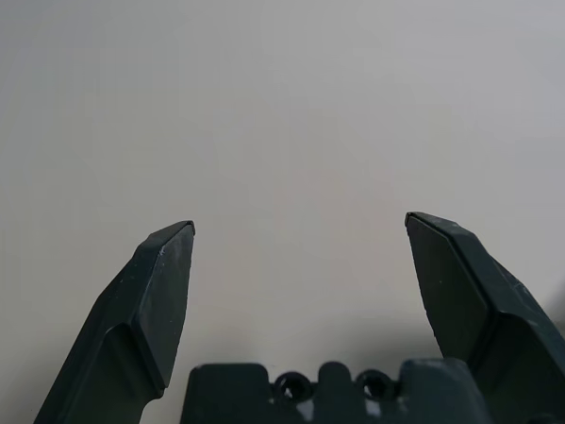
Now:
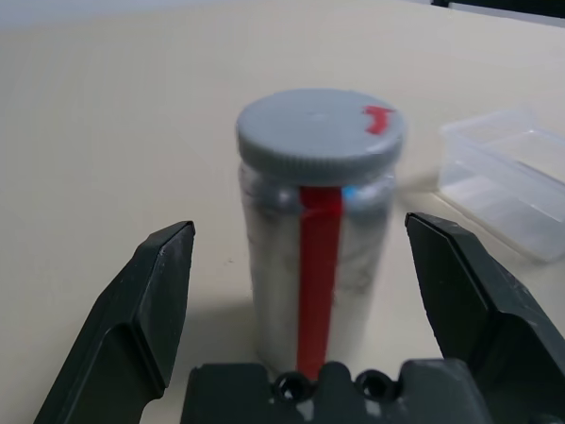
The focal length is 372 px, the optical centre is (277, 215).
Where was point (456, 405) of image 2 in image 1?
on the gripper
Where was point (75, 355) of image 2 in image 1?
on the gripper
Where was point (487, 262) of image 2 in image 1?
on the gripper
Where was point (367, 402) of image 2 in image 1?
on the gripper
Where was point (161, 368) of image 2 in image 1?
on the gripper
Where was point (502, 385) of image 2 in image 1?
on the gripper
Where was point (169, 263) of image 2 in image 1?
on the gripper
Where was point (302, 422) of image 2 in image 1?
on the gripper
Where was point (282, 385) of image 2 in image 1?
on the gripper
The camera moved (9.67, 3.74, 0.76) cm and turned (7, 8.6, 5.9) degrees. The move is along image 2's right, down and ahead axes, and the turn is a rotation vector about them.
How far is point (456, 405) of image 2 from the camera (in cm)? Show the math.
In image 1: it moves with the camera, so can't triangulate
Depth by eye ≈ 5.7 cm
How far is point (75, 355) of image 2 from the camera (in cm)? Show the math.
In image 1: it moves with the camera, so can't triangulate
Depth by eye ≈ 7.1 cm
